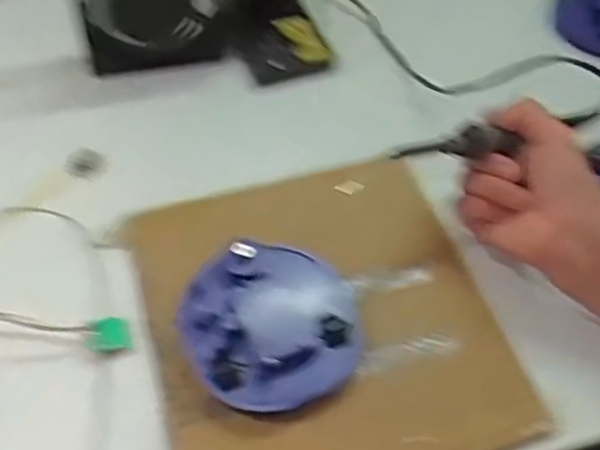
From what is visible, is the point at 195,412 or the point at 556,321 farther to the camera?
the point at 556,321

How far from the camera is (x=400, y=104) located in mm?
553

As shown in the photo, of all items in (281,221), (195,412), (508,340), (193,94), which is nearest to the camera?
(195,412)

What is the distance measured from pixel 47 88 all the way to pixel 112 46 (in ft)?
0.215

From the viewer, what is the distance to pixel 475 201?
44.6 centimetres

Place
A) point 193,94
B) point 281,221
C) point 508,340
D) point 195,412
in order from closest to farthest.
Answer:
point 195,412, point 508,340, point 281,221, point 193,94

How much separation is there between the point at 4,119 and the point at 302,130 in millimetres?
237

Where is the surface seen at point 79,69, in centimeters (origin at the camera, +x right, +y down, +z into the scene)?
(-17.8, -12.5, 53.8)

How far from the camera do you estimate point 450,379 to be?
0.417 meters

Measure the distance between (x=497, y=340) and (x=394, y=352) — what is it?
0.230 feet

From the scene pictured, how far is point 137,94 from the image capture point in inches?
21.27

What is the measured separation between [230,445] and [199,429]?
0.066 ft

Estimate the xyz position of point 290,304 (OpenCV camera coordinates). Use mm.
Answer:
(-6, 49, 414)

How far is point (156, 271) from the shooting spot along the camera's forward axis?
480 mm

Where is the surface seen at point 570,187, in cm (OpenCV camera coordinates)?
(17.2, -2.4, 43.4)

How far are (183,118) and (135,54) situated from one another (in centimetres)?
6.7

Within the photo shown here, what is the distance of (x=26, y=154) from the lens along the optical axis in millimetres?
522

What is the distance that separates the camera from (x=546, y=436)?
40.6 cm

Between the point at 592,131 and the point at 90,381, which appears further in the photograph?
the point at 592,131

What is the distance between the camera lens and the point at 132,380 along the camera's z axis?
1.334 ft

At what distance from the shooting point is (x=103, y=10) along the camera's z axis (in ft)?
1.747
